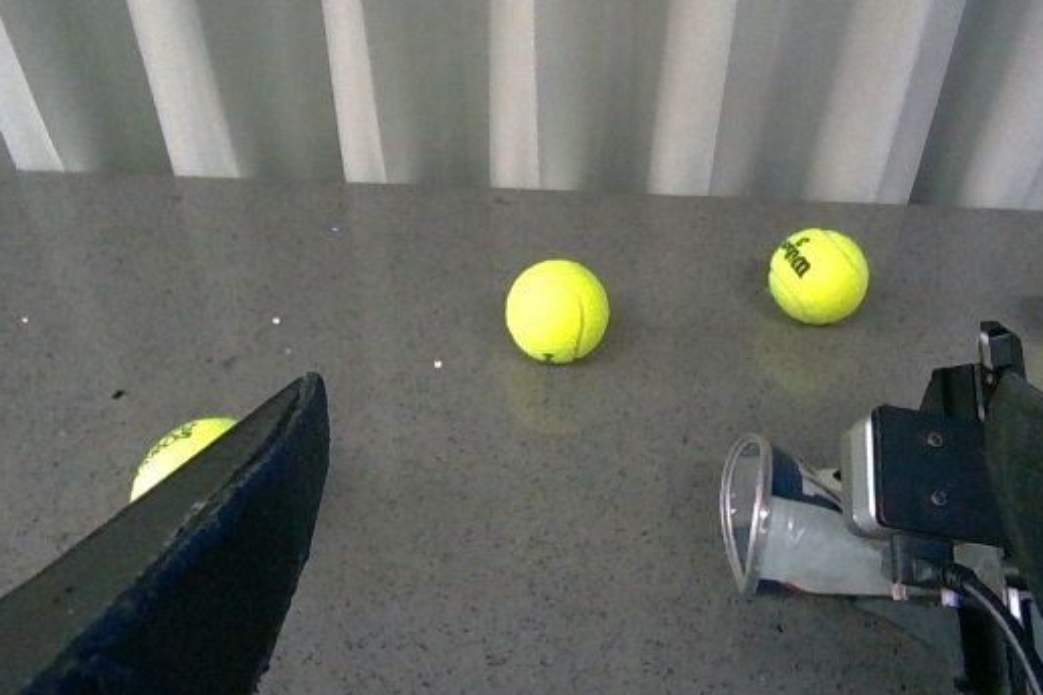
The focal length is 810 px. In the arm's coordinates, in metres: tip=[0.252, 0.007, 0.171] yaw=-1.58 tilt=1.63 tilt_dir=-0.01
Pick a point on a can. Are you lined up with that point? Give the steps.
Can: pixel (789, 524)
Spot straight below the gripper: below the image
Gap right in the image ≈ 0.079 m
Gap up in the image ≈ 0.151 m
Image right, in the arm's axes = (cos(yaw), sin(yaw)) = (cos(-1.58), sin(-1.58)) = (-0.009, -1.000)
Image up, in the arm's axes = (-sin(yaw), cos(yaw)) = (1.000, -0.009)
Move = gap right × image right + gap up × image up = 0.079 × (-0.009, -1.000) + 0.151 × (1.000, -0.009) = (0.150, -0.080) m
Target = tip + move = (0.252, 0.007) + (0.150, -0.080) = (0.402, -0.073) m
Length of the move = √(0.150² + (-0.080)²) = 0.170 m
Lined up (within 0.02 m)? 0.170 ≥ 0.02, so no
